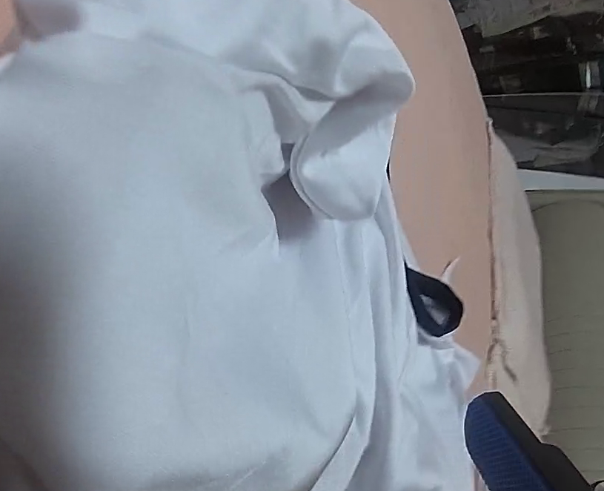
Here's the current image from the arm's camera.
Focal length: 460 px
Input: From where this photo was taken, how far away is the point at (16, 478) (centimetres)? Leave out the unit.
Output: 6.3
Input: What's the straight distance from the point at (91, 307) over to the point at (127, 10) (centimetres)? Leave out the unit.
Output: 5.9
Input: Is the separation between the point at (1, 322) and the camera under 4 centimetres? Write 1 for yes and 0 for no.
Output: 0
